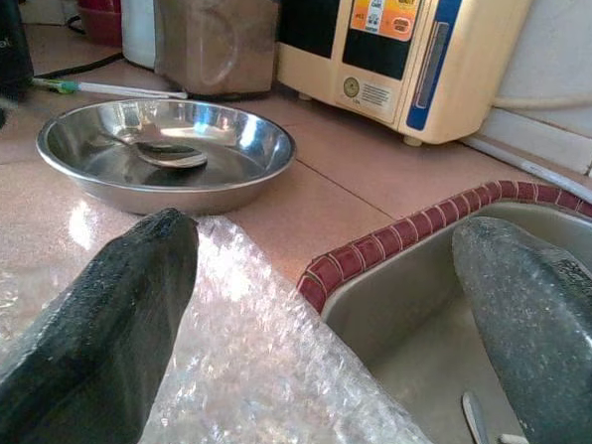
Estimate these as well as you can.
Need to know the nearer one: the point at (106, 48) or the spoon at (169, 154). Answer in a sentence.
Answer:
Checking the point at (106, 48) against the spoon at (169, 154), the one with less depth is the spoon at (169, 154).
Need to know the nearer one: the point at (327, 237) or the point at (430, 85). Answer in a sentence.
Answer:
Checking the point at (327, 237) against the point at (430, 85), the one with less depth is the point at (327, 237).
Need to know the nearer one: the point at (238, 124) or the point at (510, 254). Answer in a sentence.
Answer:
Checking the point at (238, 124) against the point at (510, 254), the one with less depth is the point at (510, 254).
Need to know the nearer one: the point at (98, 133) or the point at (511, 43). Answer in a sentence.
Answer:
Checking the point at (98, 133) against the point at (511, 43), the one with less depth is the point at (98, 133).
